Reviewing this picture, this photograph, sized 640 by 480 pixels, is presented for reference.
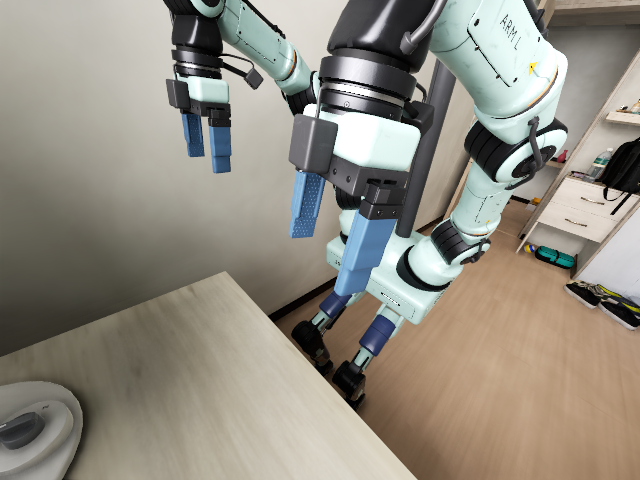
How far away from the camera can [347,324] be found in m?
1.459

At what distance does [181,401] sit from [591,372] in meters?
2.116

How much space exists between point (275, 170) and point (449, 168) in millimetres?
2062

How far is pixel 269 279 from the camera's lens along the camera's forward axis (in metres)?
1.212

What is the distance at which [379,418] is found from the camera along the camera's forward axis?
1.053 meters

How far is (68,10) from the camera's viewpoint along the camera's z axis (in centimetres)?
44.8

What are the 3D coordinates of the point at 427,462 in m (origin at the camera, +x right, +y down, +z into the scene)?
(0.415, 0.858, 0.945)

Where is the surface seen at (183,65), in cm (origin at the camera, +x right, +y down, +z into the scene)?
(-19.5, -24.9, 35.0)

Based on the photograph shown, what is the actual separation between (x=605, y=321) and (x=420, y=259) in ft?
7.310

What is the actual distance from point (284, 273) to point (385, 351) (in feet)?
2.288

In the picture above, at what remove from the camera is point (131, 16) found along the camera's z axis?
1.654 ft

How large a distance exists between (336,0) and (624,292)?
3.024 meters

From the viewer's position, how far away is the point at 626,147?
1.933 m

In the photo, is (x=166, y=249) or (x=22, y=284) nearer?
(x=22, y=284)

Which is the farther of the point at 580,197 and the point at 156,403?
the point at 580,197

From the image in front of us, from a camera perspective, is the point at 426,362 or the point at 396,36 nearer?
the point at 396,36

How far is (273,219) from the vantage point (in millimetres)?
1046

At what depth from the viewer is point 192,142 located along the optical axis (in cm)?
46.0

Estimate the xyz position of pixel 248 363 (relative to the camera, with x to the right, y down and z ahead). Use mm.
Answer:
(-124, 214, 424)

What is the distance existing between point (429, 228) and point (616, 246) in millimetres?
1421

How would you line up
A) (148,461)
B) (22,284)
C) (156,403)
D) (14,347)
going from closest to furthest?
(148,461) < (156,403) < (22,284) < (14,347)

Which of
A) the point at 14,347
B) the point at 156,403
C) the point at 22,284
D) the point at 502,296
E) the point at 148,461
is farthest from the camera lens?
the point at 502,296

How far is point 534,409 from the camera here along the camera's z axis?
1179 millimetres
